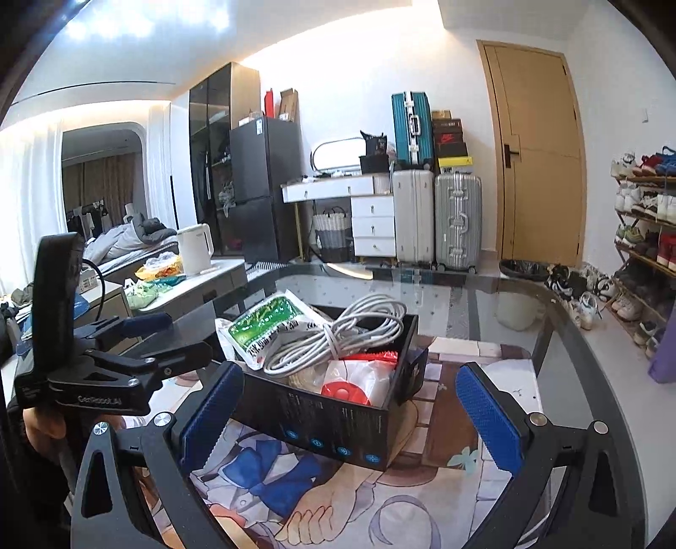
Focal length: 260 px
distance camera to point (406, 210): 182 cm
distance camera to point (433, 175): 169 cm
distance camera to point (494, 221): 201 cm
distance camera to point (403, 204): 181 cm
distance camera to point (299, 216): 243 cm
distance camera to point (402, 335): 23 cm
